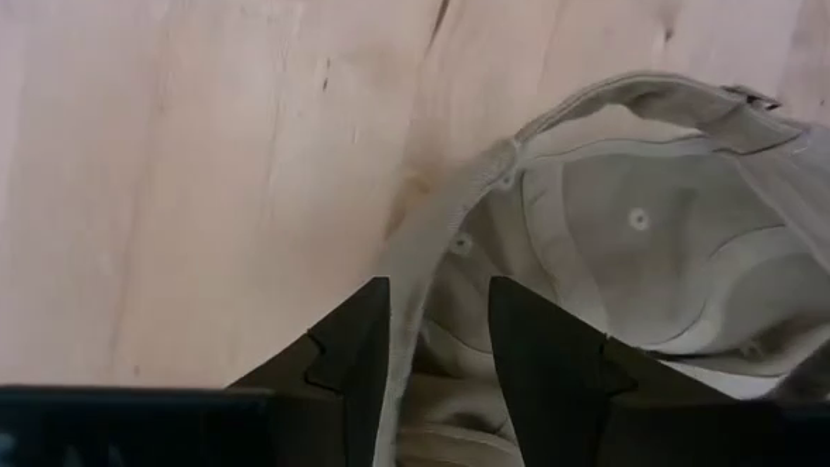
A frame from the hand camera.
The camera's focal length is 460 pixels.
The distance from the fingertips to the tan hat is 11 centimetres.
